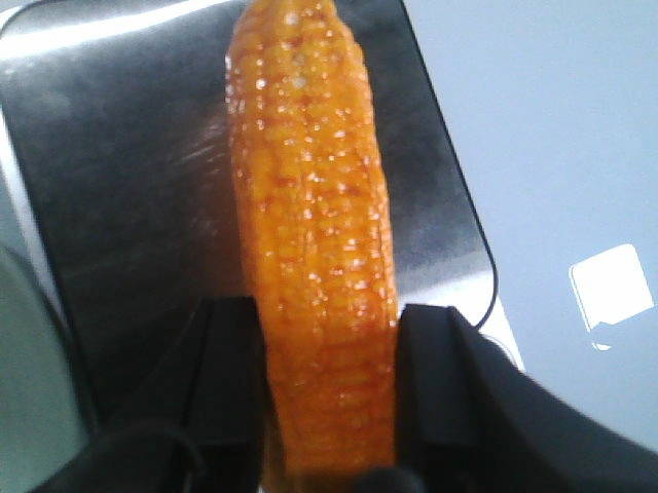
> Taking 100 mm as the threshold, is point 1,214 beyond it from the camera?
Yes
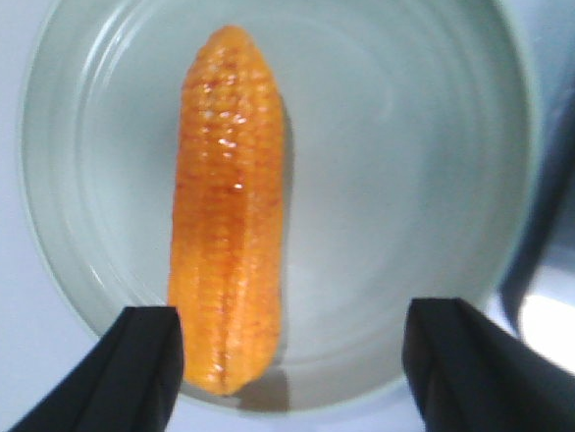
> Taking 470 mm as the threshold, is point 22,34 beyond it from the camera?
No
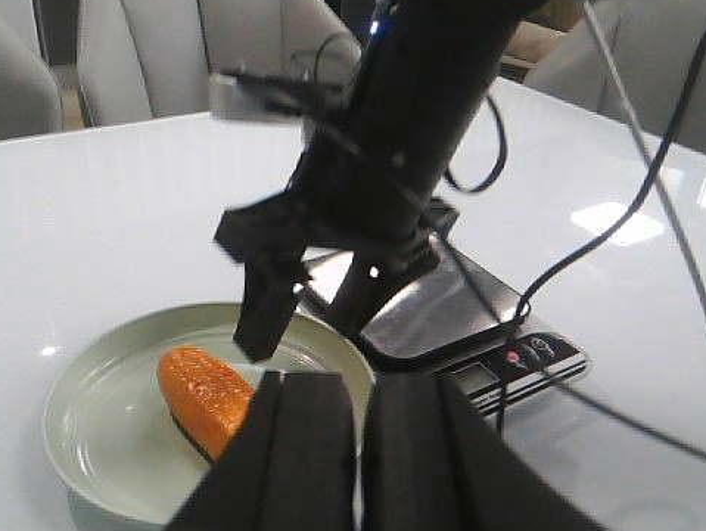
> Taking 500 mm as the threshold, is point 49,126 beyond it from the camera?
Yes
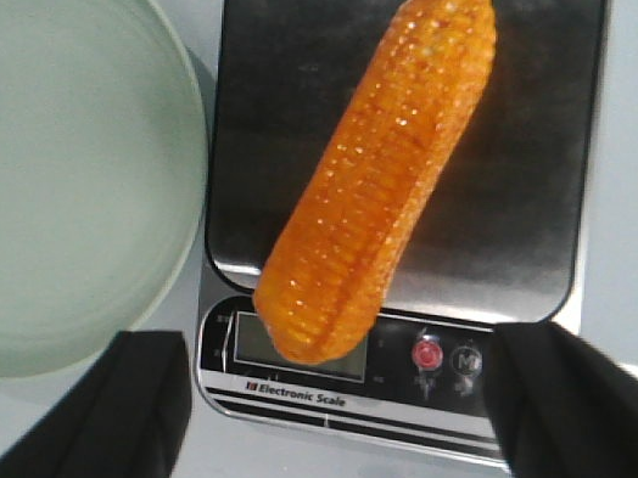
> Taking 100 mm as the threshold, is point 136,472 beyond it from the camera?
No
